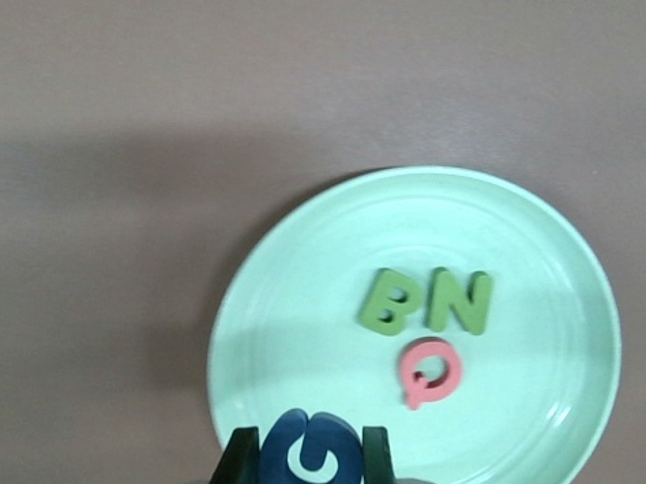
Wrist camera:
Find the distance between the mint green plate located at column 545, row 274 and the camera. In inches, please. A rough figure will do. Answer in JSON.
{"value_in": 10}
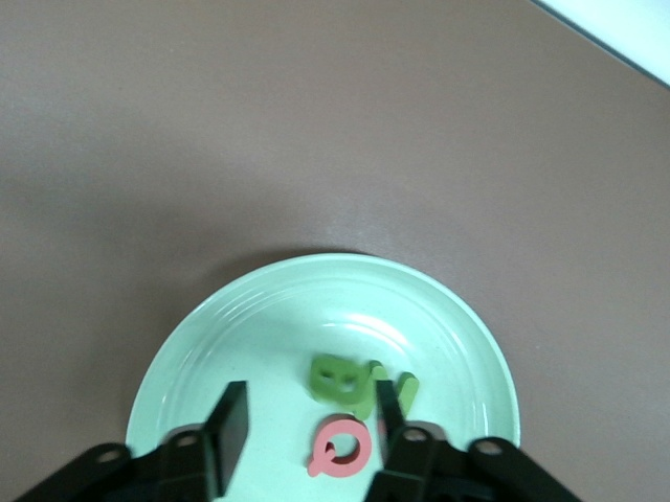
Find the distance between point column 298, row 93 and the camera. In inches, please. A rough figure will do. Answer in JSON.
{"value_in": 9}
